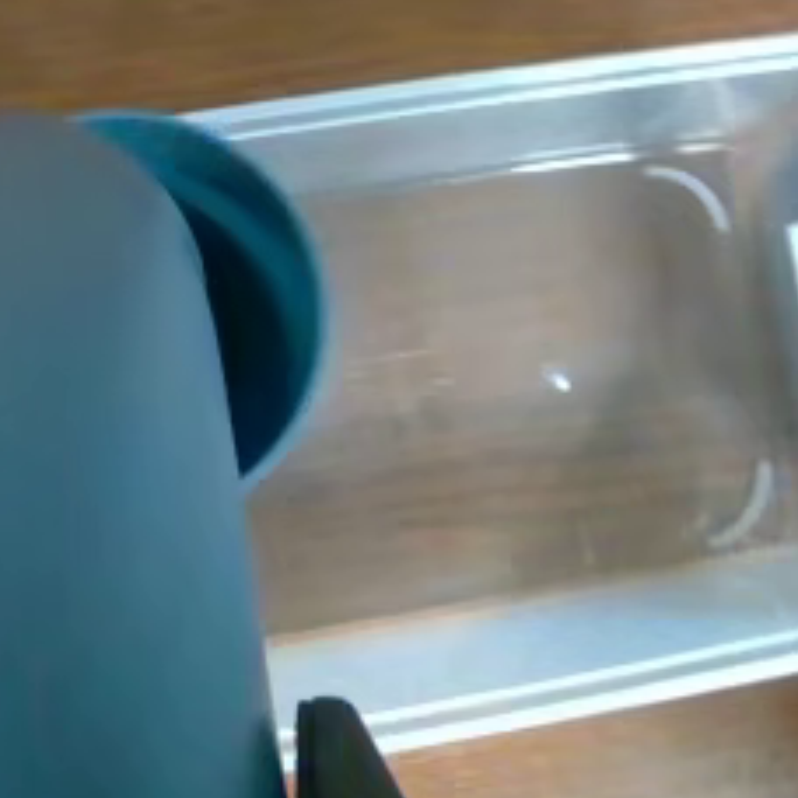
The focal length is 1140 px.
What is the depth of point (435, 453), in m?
0.42
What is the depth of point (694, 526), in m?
0.43
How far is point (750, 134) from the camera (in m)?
0.42
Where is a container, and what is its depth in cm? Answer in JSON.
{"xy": [642, 491], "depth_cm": 42.9}
